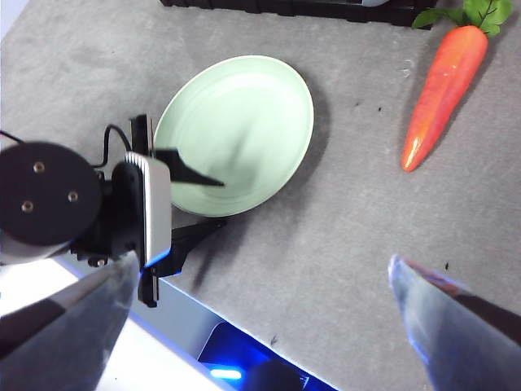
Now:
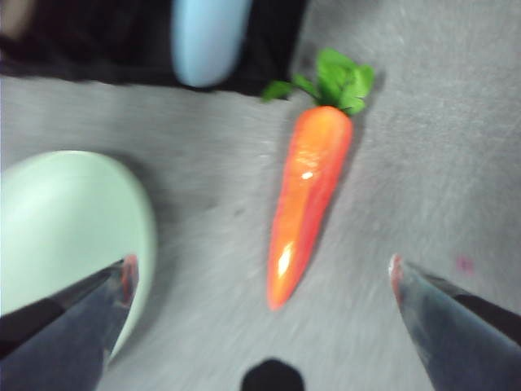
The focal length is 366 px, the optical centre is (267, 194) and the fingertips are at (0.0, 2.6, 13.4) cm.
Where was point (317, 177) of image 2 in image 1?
[455, 77]
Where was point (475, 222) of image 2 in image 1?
out of view
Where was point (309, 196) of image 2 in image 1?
[446, 91]
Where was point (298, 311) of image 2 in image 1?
[423, 176]
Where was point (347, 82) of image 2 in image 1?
[488, 12]
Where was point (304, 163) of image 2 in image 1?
[445, 65]
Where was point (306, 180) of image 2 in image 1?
[445, 78]
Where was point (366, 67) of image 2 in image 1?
[506, 1]
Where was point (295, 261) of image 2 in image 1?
[426, 140]
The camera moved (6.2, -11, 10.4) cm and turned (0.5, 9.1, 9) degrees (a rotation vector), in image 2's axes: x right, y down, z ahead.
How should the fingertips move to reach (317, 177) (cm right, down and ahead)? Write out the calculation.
Same point in image 1: (455, 77)
Lens distortion: small
Without the rotation = (455, 77) rotated by (-0.5, -9.1, -9) degrees = (368, 66)
Shift in y = 66 - 177 = -111 px
Pixels from centre = 66 - 194 = -128 px
Depth = (focal length × move down - pixels from centre × move ahead) / shift = (366 × (-11) - (-128) × 10.4) / (-111) = (-4026 - (-1331.2)) / (-111) = -2694.8 / (-111) = 24.3 cm
Right of the camera = (x - centre x) × depth / focal length = (317 - 267) × 24.3 / 366 = 3.3 cm
Down from the camera = (y - centre y) × depth / focal length = (177 - 194) × 24.3 / 366 = -1.1 cm
Offset = (right, down, depth) - fingertips = (3.3, -1.1, 24.3) - (0.0, 2.6, 13.4) = (3.3, -3.7, 10.9) cm
Between the fingers? no
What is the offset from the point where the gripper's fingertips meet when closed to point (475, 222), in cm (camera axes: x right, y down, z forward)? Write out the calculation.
Same point in image 1: out of view, so can't triangulate
Estimated depth ≈ 23.7 cm
Right of the camera = (x - centre x) × depth / focal length = (475 - 267) × 23.7 / 366 = 13.5 cm
Down from the camera = (y - centre y) × depth / focal length = (222 - 194) × 23.7 / 366 = 1.8 cm
Offset = (right, down, depth) - fingertips = (13.5, 1.8, 23.7) - (0.0, 2.6, 13.4) = (13.5, -0.8, 10.3) cm
Between the fingers? no
